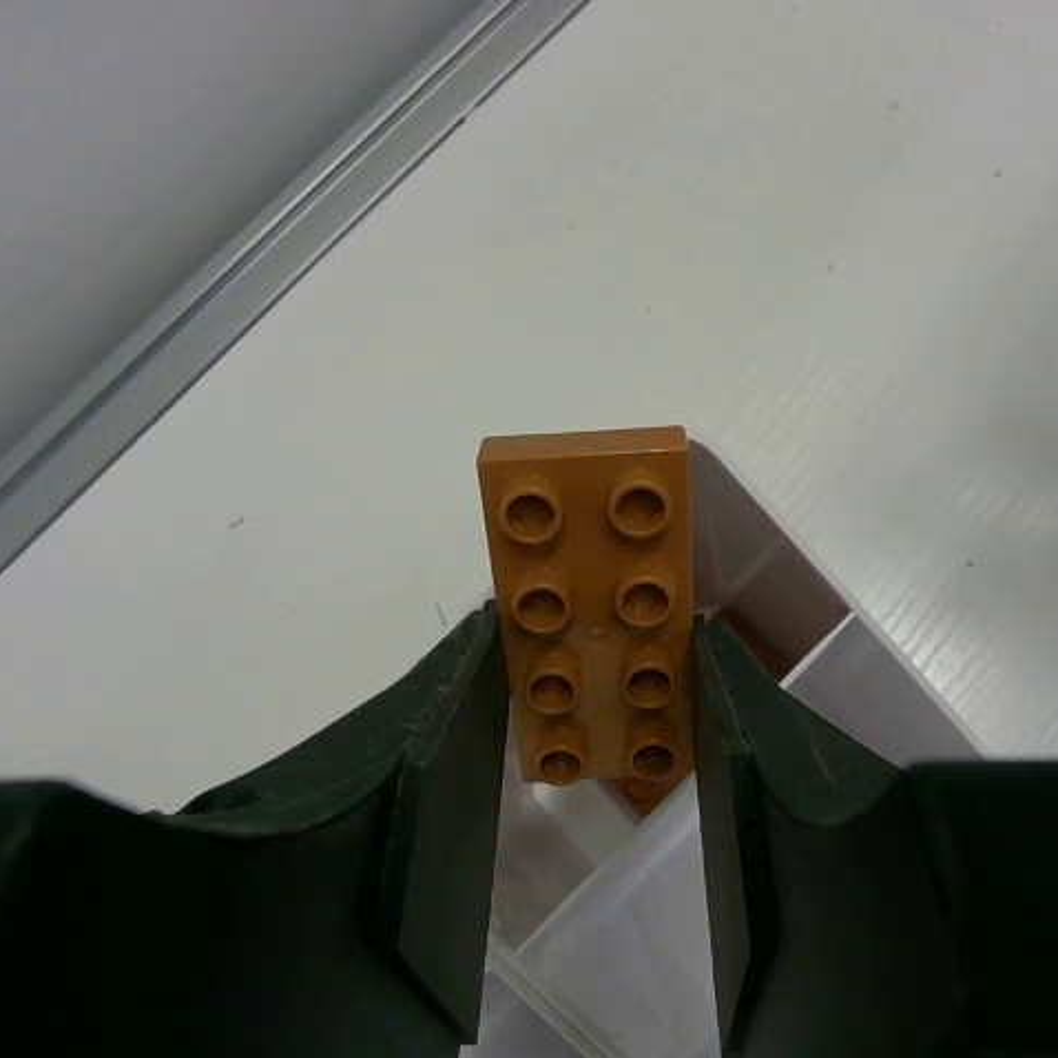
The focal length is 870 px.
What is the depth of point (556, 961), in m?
0.17
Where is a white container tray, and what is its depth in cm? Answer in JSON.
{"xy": [855, 665], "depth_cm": 17.5}
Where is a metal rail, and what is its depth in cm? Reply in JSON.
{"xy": [235, 291], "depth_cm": 36.7}
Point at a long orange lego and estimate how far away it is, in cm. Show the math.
Location: (592, 598)
Edges: (504, 628), (694, 617)
Apparent size = √((694 - 504)² + (628 - 617)²) = 190 px
Real size ≈ 3.0 cm
Depth = focal length × real size / apparent size = 870 × 3.0 / 190 = 13.7 cm
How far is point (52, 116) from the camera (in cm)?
30.3
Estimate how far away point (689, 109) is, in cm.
35.6
